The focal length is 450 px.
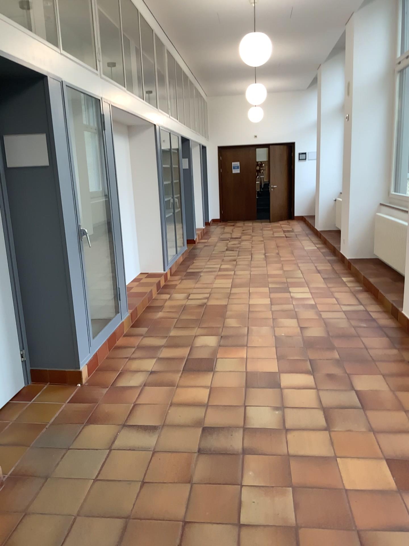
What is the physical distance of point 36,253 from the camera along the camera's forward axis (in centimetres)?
321

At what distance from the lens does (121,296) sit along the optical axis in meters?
4.50

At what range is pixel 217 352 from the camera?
151 inches

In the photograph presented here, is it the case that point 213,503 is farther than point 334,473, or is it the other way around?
point 334,473

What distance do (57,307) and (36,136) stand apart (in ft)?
3.94

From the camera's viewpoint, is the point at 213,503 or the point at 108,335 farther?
the point at 108,335

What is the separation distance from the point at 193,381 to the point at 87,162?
2258 millimetres

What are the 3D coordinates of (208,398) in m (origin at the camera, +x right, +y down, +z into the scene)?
(0.03, 0.89, 3.06)

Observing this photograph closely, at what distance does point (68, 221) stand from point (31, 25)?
1926 mm

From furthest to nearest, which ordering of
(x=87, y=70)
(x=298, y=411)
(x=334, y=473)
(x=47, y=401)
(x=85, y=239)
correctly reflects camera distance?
(x=85, y=239)
(x=87, y=70)
(x=47, y=401)
(x=298, y=411)
(x=334, y=473)

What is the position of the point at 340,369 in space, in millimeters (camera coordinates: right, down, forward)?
(1036, 769, 3416)

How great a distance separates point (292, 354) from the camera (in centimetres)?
373

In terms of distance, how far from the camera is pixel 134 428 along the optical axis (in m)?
2.73

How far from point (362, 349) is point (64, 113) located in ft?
9.81

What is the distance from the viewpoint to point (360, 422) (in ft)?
8.84

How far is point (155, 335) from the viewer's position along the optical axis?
4.30 metres

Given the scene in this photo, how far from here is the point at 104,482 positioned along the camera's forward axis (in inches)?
89.6

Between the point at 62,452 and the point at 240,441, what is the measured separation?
3.28 feet

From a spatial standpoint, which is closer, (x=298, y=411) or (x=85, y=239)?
(x=298, y=411)

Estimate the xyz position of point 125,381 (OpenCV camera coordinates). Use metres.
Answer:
(-0.58, 0.85, 3.36)

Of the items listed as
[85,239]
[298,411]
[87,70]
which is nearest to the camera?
[298,411]

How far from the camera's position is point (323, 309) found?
15.7ft

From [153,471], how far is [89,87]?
114 inches
